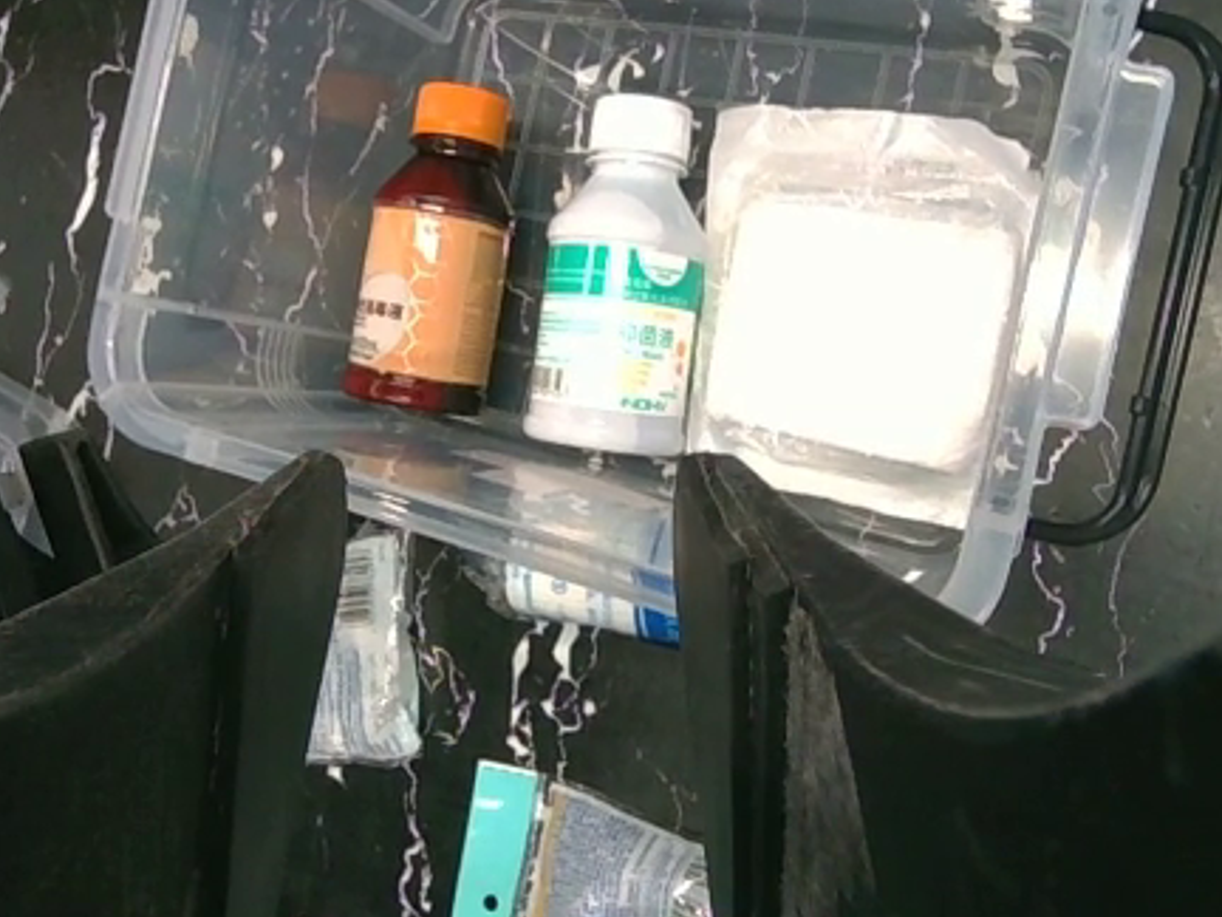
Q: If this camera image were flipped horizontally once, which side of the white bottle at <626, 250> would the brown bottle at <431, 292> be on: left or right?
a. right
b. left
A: a. right
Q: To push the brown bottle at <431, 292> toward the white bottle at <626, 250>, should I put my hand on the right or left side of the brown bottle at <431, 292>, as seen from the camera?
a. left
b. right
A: a. left
